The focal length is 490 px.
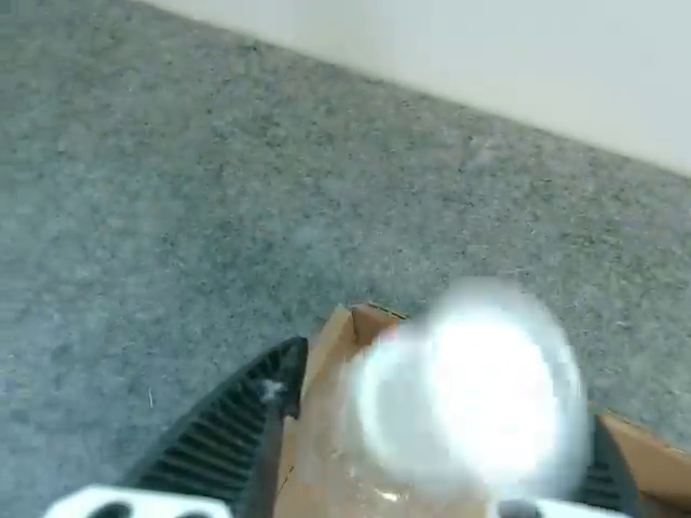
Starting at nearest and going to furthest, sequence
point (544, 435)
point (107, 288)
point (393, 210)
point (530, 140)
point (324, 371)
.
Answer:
point (544, 435), point (324, 371), point (107, 288), point (393, 210), point (530, 140)

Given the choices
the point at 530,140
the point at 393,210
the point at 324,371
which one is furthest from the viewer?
the point at 530,140

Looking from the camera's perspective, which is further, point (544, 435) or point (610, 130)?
point (610, 130)

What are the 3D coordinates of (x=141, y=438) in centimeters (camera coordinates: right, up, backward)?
(-8.2, -6.8, -18.6)

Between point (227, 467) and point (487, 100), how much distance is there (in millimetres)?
246

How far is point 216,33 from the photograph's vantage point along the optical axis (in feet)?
0.972

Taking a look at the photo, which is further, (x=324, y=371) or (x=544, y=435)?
(x=324, y=371)

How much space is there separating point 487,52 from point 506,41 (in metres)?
0.011

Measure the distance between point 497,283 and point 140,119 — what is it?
0.666ft

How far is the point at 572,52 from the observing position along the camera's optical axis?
236mm

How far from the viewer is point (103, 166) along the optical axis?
0.805 ft

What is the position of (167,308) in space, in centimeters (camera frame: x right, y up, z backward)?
(-8.3, -2.1, -21.1)

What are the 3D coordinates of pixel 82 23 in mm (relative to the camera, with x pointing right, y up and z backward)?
(-168, 143, -295)

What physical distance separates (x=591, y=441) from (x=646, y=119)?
0.718ft

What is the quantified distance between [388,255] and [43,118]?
197 millimetres

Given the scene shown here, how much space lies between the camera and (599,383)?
203 mm

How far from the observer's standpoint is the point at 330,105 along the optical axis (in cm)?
27.3

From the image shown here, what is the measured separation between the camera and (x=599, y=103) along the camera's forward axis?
0.252 meters

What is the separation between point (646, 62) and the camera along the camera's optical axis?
22.8 cm

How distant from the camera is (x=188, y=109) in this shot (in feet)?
0.873

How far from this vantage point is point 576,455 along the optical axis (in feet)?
0.281

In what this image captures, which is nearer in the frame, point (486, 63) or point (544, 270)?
point (544, 270)

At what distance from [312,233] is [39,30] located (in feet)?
0.718
